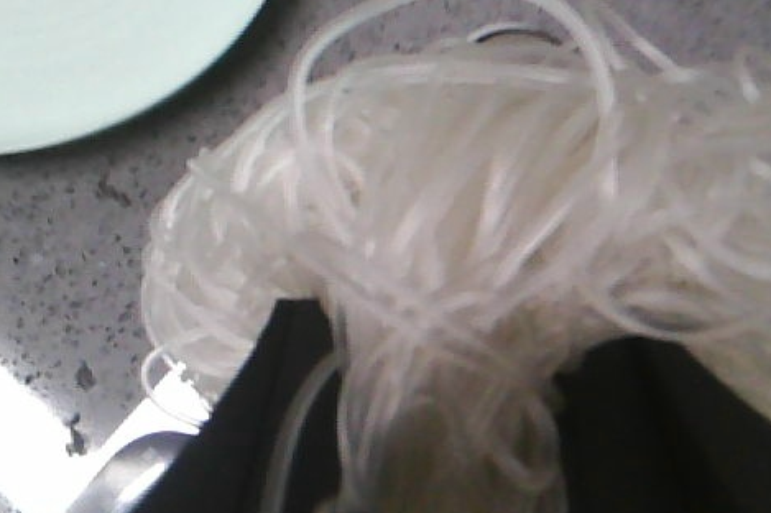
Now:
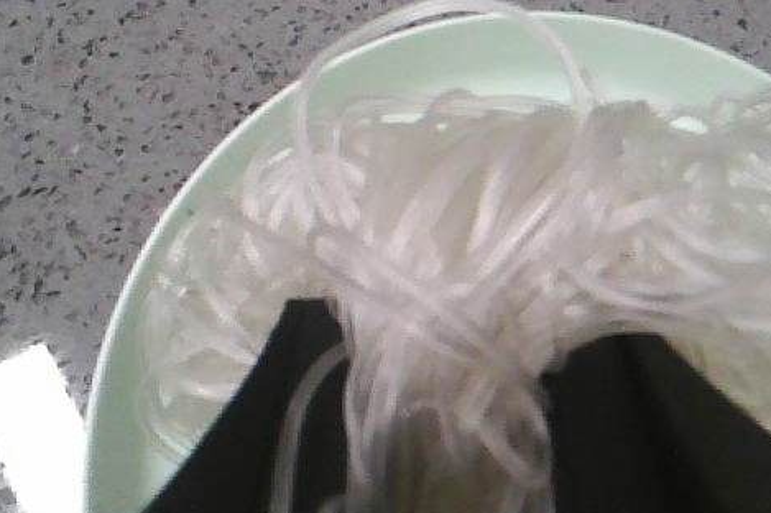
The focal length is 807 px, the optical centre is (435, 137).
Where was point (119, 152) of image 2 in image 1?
out of view
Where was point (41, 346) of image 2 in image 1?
out of view
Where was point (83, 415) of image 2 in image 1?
out of view
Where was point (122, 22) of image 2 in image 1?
out of view
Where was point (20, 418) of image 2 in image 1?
out of view
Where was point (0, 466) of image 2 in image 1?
out of view
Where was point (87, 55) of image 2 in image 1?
out of view
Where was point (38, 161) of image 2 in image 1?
out of view
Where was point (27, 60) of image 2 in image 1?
out of view
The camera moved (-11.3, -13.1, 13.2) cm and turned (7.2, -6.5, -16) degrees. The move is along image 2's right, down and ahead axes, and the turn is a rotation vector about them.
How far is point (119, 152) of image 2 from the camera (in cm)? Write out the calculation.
Match in image 1: out of view, so can't triangulate
Estimated depth ≈ 19.2 cm
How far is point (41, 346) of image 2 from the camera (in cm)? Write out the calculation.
Match in image 1: out of view, so can't triangulate
Estimated depth ≈ 17.1 cm
